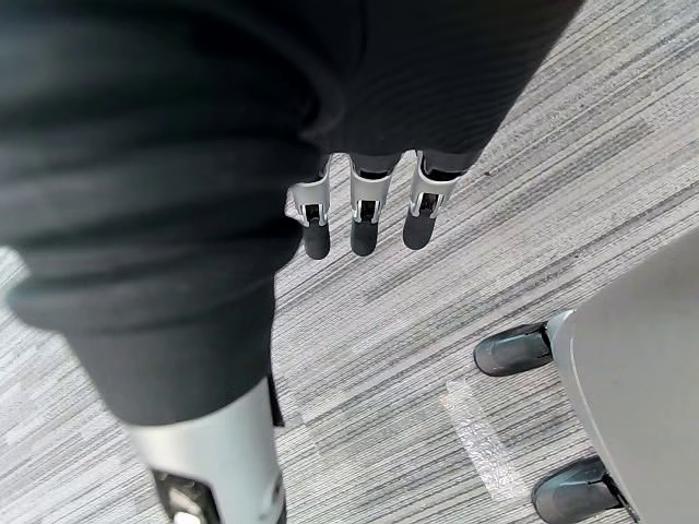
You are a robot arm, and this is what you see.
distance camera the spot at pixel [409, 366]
I'd say 558mm.

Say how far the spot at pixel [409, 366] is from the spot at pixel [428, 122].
Estimated: 521mm.

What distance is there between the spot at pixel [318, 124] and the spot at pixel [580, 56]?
It comes to 684mm.

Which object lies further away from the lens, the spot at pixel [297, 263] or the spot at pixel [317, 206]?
The spot at pixel [297, 263], by depth.

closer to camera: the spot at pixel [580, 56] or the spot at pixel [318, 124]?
The nearer one is the spot at pixel [318, 124].

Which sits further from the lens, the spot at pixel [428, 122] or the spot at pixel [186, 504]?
the spot at pixel [428, 122]

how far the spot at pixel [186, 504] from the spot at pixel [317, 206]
Around 116mm.

